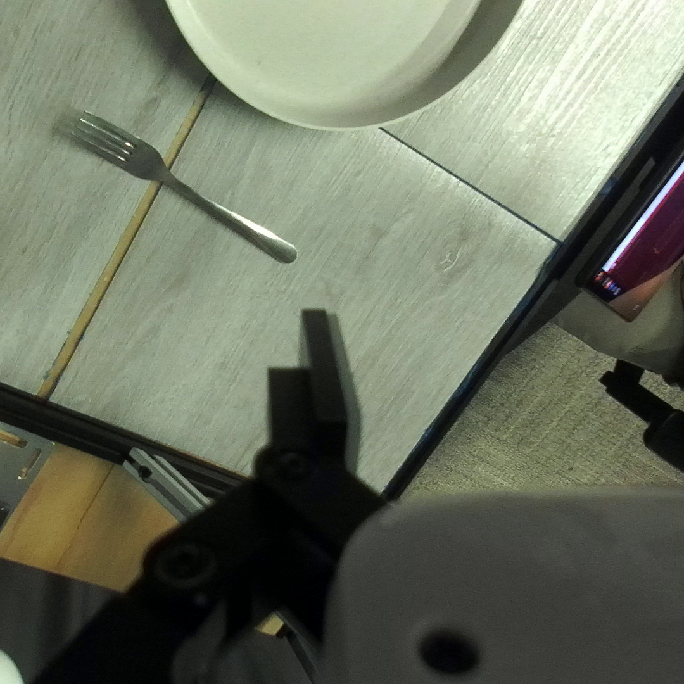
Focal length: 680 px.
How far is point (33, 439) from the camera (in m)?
0.53
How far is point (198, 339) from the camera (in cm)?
52.6
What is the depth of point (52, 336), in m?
0.50
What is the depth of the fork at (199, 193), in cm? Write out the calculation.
Physical size ≈ 17.8 cm
Opposite edges: (76, 122), (297, 251)
Apparent size = sqrt((297 - 76)^2 + (251 - 122)^2) = 256 px
Depth = focal length * physical size / apparent size = 680 * 17.8 / 256 = 47.3 cm
